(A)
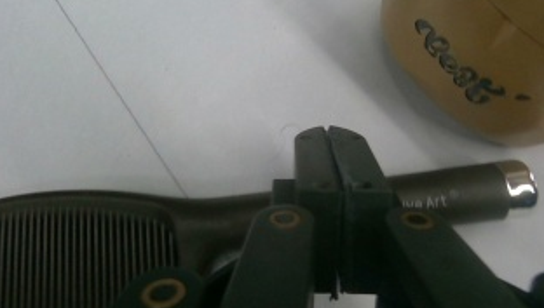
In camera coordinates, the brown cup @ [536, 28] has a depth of 3 inches.
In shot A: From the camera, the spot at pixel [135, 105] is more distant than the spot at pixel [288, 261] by 4 inches.
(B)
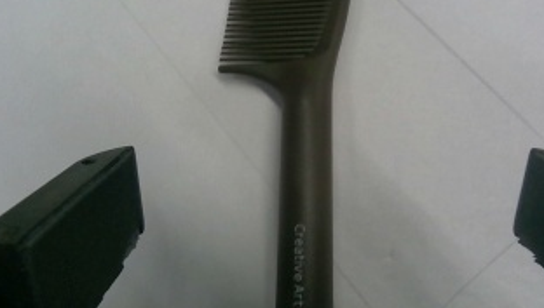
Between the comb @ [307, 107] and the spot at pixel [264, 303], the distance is 3 inches.
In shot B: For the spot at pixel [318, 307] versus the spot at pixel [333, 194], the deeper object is the spot at pixel [333, 194].
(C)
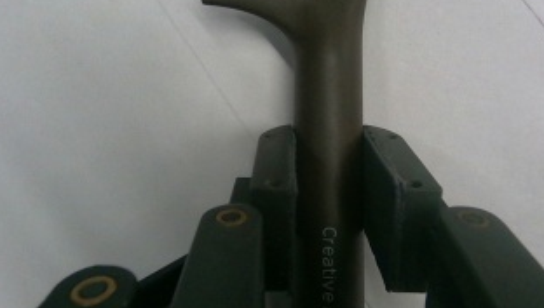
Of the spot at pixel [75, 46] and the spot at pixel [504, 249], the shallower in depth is the spot at pixel [504, 249].
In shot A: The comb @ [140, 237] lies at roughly 5 inches from the camera.
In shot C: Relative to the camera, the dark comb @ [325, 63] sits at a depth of 3 inches.
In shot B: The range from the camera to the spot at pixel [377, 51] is 6 inches.
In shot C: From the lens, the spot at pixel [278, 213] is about 3 inches away.
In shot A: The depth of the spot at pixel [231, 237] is 5 inches.
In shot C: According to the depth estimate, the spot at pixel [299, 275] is 3 inches from the camera.
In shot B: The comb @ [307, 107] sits 5 inches from the camera.
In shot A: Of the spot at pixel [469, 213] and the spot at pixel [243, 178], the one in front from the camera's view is the spot at pixel [469, 213].
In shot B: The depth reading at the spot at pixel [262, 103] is 6 inches.
